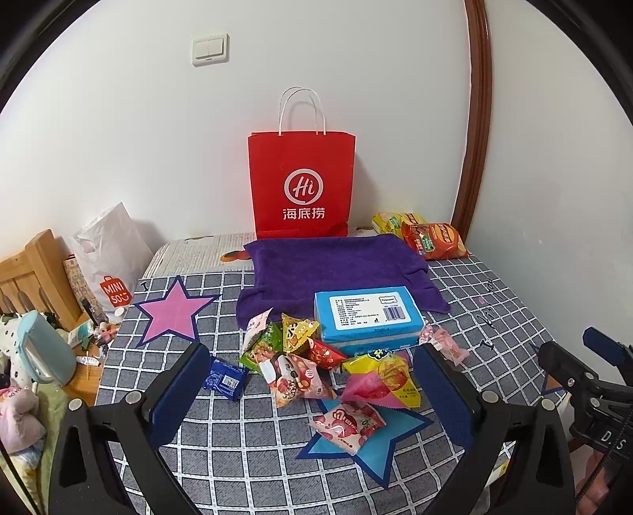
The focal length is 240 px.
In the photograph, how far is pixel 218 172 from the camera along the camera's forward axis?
0.550 m

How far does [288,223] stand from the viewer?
55.4 centimetres

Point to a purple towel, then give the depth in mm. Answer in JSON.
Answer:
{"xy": [332, 266], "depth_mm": 525}

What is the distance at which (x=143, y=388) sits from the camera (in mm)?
267

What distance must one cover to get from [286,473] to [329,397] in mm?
115

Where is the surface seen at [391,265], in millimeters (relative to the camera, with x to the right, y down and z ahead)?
(178, -23, 534)

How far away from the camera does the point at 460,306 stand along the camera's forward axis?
16.87 inches

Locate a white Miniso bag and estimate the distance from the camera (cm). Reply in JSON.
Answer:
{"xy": [113, 254], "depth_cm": 45.1}

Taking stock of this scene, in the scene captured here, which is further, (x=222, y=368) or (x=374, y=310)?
(x=374, y=310)

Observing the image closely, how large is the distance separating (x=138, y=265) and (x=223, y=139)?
15.26 inches

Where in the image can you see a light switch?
(211,48)

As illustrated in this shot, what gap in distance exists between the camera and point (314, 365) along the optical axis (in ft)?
0.965

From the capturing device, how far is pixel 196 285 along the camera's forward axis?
46.1 centimetres

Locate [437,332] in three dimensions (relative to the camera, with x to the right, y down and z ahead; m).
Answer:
(0.212, 0.096, 0.367)

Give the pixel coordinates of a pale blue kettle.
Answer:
(44, 349)

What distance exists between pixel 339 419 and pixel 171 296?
1.267ft

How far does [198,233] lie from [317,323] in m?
0.497

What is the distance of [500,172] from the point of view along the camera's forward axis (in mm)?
548

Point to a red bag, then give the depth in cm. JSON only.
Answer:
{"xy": [301, 182], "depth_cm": 49.6}

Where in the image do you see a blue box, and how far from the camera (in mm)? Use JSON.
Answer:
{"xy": [366, 317], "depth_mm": 336}

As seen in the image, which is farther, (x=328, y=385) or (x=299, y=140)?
(x=299, y=140)

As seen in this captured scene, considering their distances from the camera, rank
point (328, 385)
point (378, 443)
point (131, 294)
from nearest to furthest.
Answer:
point (378, 443), point (328, 385), point (131, 294)

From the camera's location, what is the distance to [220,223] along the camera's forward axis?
63.1 cm
